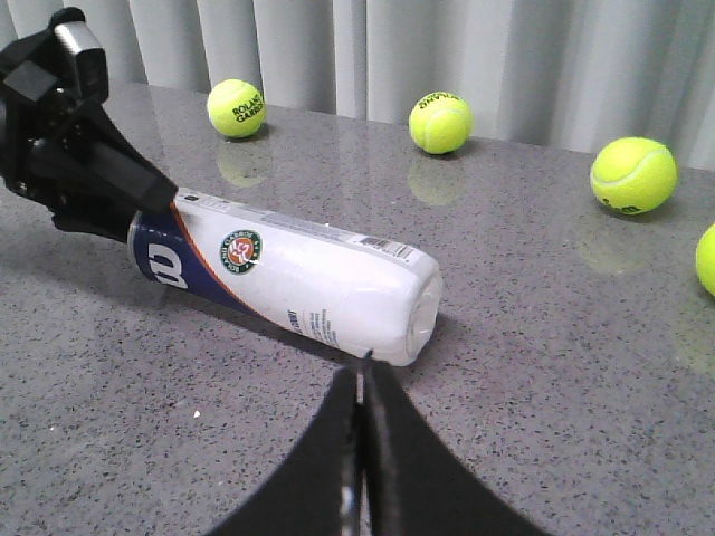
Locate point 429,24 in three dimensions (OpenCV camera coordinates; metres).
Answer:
(0.087, -0.267, 0.639)

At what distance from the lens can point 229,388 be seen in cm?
33.3

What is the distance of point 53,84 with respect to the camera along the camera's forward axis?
0.299 metres

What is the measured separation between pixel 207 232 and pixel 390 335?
0.135 meters

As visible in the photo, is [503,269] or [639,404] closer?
[639,404]

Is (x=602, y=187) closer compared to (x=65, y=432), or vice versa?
(x=65, y=432)

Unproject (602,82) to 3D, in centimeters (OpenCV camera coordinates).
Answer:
(26.3, -18.3, 58.7)

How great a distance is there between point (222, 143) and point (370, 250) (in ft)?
1.351

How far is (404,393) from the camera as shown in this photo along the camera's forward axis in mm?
97

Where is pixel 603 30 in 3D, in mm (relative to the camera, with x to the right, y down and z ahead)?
(255, -229, 567)

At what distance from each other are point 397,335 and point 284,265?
0.078 meters

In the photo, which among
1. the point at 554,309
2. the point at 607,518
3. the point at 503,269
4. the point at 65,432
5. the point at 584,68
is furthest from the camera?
the point at 584,68

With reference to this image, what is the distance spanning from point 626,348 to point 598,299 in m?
0.052

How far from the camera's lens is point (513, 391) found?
0.327 meters

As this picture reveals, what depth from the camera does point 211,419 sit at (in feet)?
1.026

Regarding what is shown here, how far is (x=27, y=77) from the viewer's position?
0.295m

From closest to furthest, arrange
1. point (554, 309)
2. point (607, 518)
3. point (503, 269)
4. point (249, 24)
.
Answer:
point (607, 518)
point (554, 309)
point (503, 269)
point (249, 24)

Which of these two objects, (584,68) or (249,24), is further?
(249,24)

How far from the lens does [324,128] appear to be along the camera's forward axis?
70.8 cm

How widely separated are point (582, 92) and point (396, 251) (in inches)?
16.00

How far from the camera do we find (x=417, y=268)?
1.019 feet

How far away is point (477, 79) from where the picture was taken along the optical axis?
0.639 meters

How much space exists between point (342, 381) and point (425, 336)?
0.231 m
